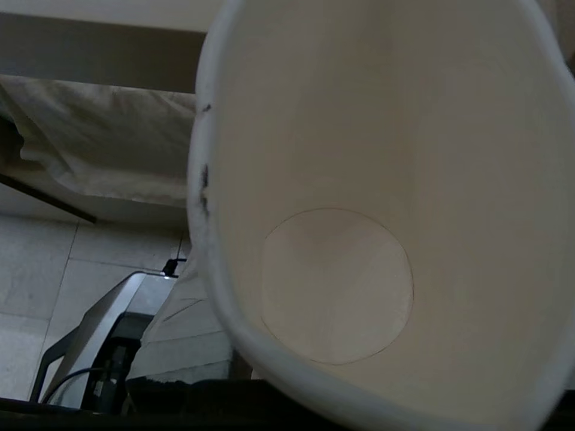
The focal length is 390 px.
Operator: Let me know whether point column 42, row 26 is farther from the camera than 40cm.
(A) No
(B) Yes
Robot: A
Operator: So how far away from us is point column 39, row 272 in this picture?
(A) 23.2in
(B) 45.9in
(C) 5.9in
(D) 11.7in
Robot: B
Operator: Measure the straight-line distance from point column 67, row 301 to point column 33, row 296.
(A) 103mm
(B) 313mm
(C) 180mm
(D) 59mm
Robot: A
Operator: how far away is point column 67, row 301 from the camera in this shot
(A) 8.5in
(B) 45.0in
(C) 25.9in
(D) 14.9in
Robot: B
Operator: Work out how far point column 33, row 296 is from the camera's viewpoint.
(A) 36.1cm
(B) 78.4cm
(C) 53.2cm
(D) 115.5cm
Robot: D
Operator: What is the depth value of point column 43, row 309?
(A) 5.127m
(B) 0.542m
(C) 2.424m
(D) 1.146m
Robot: D
